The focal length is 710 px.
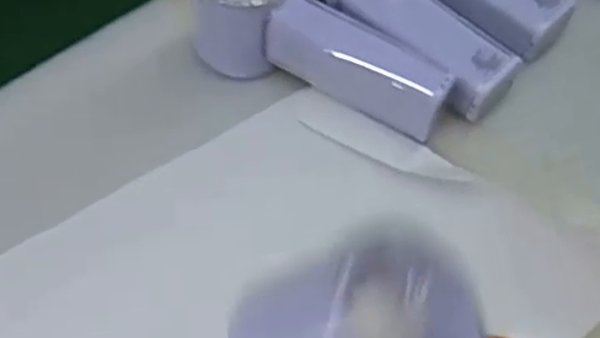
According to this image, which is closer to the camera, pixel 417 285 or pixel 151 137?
pixel 417 285

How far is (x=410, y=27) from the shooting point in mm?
397

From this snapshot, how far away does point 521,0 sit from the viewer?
40.3cm

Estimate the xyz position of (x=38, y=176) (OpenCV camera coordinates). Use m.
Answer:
(-0.148, 0.004, 0.402)

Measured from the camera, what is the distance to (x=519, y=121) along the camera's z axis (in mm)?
404

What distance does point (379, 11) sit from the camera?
40.1 centimetres

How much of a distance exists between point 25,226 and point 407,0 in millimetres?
251

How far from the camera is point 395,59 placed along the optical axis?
37.1 cm

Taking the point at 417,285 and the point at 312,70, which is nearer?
the point at 417,285

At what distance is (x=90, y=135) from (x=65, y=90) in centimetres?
3.0

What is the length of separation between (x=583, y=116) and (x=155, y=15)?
0.264 m

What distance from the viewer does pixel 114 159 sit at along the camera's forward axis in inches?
16.36

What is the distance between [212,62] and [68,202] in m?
0.116

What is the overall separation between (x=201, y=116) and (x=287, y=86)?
0.054 metres

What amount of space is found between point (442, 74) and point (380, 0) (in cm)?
6.9

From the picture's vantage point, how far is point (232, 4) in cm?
37.9

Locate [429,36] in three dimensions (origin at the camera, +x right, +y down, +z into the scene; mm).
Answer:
(71, -73, 394)

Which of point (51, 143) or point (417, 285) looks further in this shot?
point (51, 143)

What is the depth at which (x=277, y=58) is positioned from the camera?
395 millimetres

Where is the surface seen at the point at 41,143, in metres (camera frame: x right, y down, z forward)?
(-0.146, -0.014, 0.403)

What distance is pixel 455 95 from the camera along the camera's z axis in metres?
0.384
